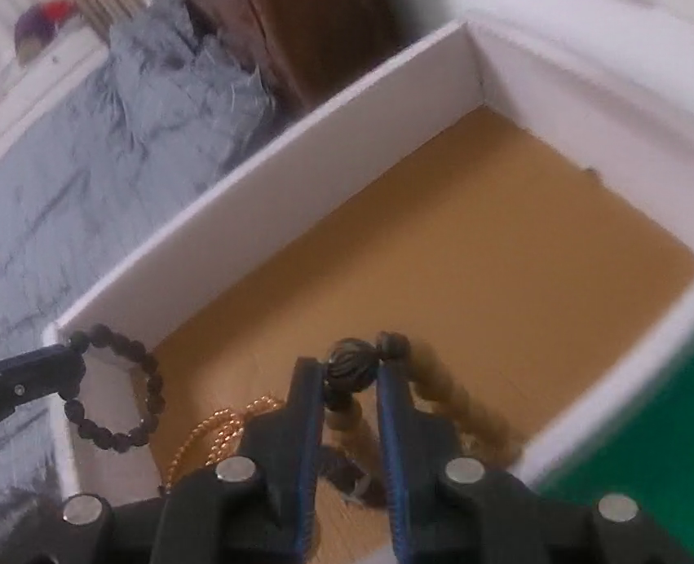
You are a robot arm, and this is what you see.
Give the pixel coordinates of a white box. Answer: (267, 206)
